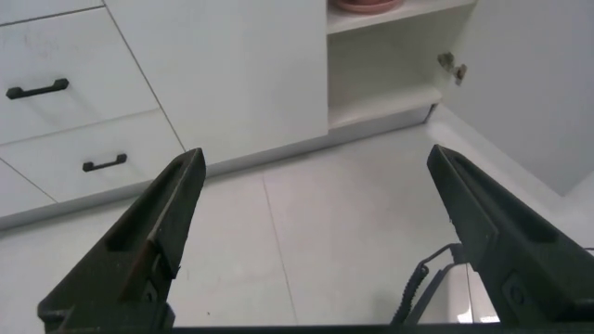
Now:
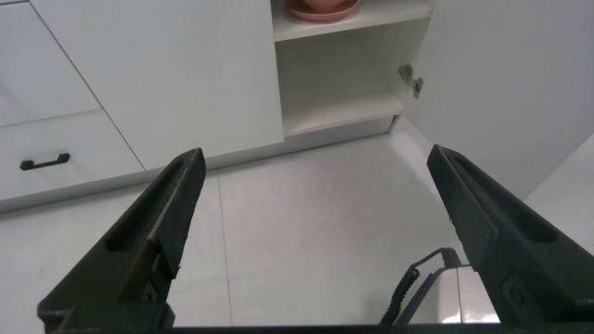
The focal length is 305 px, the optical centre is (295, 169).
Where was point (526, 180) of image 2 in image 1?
[588, 158]
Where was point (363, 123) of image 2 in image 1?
[401, 114]
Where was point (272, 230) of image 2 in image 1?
[322, 222]
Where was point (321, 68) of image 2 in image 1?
[354, 62]
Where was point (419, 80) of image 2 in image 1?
[462, 66]
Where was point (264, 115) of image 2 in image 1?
[310, 109]
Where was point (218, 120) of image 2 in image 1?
[268, 115]
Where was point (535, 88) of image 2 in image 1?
out of view
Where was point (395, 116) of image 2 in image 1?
[433, 105]
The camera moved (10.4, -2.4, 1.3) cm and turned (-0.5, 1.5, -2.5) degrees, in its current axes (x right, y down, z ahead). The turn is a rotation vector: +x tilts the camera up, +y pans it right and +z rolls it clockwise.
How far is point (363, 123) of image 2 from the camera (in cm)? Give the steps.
Match in image 1: (401, 114)
Lens distortion: small
Corrected for the turn = (401, 114) rotated by (0.5, -1.5, 2.5) degrees = (395, 116)
Shift in x = 395 - 363 = 32 px
Pixels from centre = 395 - 295 = 100 px
Depth = (focal length * move right - pixels from centre * move ahead) / shift = (305 * 10.4 - 100 * 1.3) / 32 = (3172 - 130) / 32 = 3042 / 32 = 95.1 cm
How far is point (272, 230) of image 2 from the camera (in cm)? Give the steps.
Match in image 1: (322, 222)
Lens distortion: small
Corrected for the turn = (322, 222) rotated by (0.5, -1.5, 2.5) degrees = (312, 220)
Shift in x = 312 - 272 = 40 px
Pixels from centre = 312 - 295 = 17 px
Depth = (focal length * move right - pixels from centre * move ahead) / shift = (305 * 10.4 - 17 * 1.3) / 40 = (3172 - 22.1) / 40 = 3149.9 / 40 = 78.7 cm
